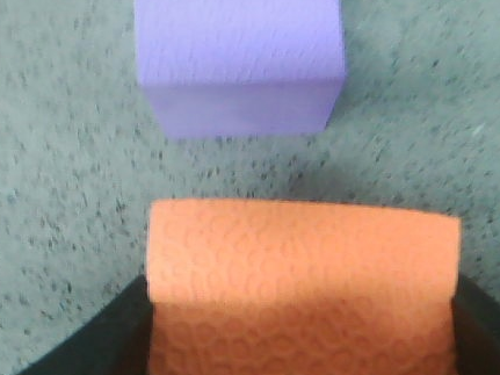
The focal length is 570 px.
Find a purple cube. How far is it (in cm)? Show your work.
Position in the image: (240, 44)
Endpoints: (135, 33), (341, 26)
Apparent span = sqrt((341 - 135)^2 + (33 - 26)^2) = 206 px
Physical span ≈ 5.6 cm
Distance from the camera = focal length * physical span / apparent span = 570 * 5.6 / 206 = 15.5 cm
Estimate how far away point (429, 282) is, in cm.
9.8
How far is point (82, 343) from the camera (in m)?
0.084
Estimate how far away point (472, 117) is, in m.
0.221
